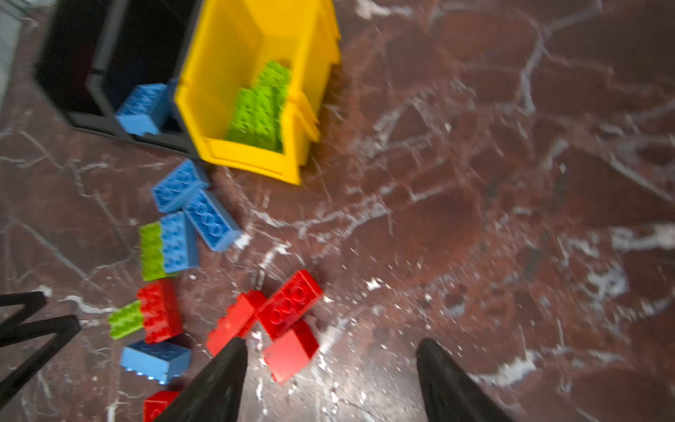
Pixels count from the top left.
Suppose the outer black bin at (x=141, y=51) and a cup placed at the exact middle of the image trade positions. Which way does the cup travel, right or left?
a) right b) left
Answer:
b)
If the gripper sweeps from the far right of the camera view to the far left, does it pass the blue lego at (x=160, y=361) before or after passing its current position?
a) after b) before
Answer:
a)
If the blue lego at (x=160, y=361) gets towed away from the middle of the image, which side goes first, right or left?
a) right b) left
Answer:
b)
